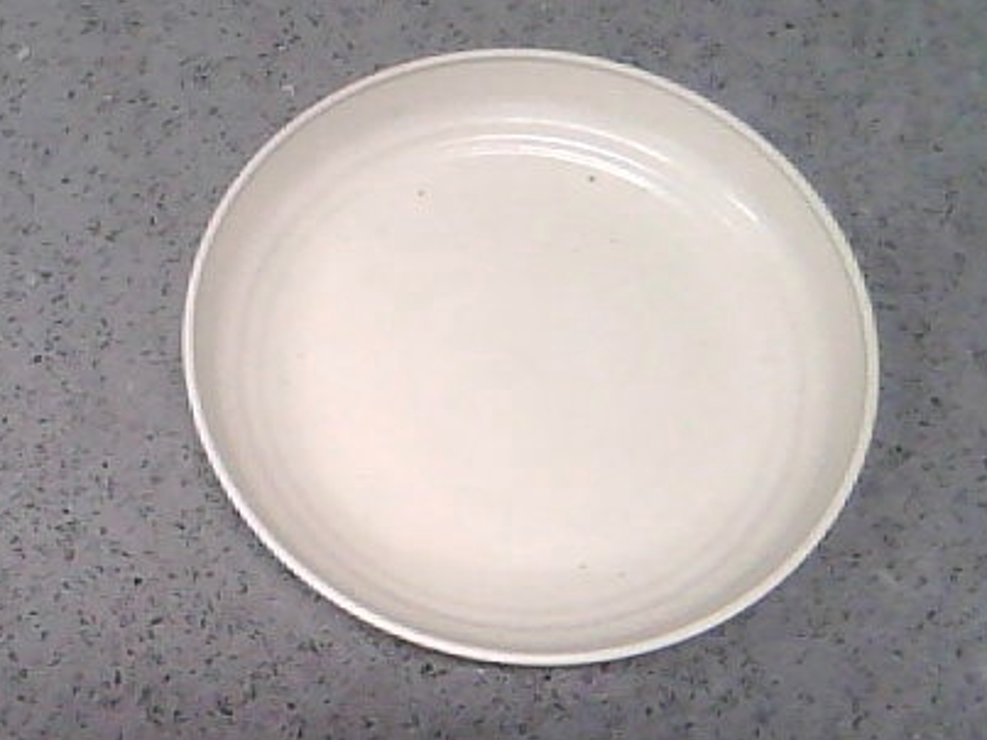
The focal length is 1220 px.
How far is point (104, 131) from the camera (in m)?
0.403
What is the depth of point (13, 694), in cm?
33.5
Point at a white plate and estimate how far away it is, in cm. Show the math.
Pixel: (532, 351)
Edges: (184, 357), (875, 357)
Apparent span = 875 - 184 = 691 px
True span ≈ 19.3 cm
Distance from the camera = focal length · true span / apparent span = 1220 · 19.3 / 691 = 34.1 cm
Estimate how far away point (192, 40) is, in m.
0.416
